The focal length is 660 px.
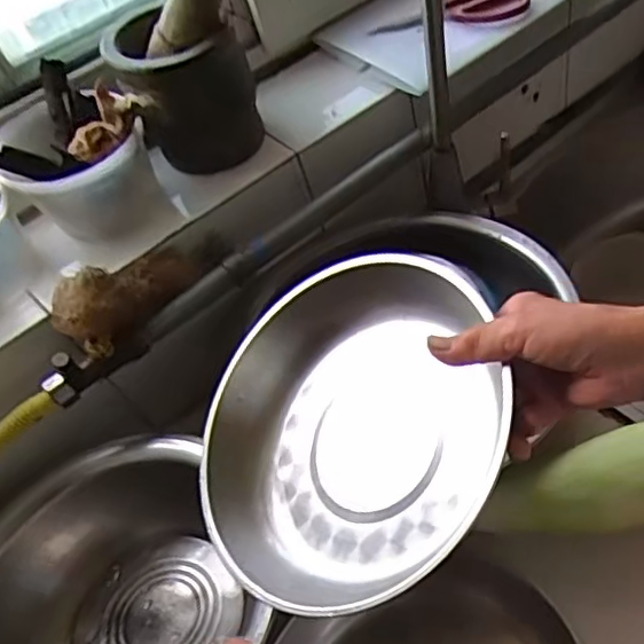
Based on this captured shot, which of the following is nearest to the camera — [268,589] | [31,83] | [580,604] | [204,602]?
[268,589]

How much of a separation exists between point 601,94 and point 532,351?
65.1 cm

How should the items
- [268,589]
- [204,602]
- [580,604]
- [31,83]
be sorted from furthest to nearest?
[31,83]
[204,602]
[580,604]
[268,589]

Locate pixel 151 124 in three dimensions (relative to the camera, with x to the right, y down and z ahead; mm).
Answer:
(-130, -157, 637)

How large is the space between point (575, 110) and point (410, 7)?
30.4 centimetres

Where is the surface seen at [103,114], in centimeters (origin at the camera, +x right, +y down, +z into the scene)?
(-15.6, -15.2, 59.7)

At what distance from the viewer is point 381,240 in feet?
2.251

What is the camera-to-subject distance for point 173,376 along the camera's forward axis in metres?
0.697

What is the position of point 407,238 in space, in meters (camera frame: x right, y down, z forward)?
(0.092, -0.080, 0.685)

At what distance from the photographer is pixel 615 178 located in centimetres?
95.4

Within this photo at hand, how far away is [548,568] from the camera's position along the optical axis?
0.491 metres

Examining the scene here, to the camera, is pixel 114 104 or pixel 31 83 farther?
pixel 31 83

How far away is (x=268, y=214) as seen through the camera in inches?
26.52

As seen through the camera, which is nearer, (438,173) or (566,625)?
(566,625)

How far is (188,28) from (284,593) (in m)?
0.439

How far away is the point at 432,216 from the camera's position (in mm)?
689

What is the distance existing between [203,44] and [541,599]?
1.708ft

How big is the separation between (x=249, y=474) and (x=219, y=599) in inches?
5.89

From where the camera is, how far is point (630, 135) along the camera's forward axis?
0.913m

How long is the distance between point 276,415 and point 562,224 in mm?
667

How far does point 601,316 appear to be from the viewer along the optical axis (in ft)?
1.130

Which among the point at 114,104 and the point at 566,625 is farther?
the point at 114,104

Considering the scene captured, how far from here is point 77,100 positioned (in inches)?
25.53
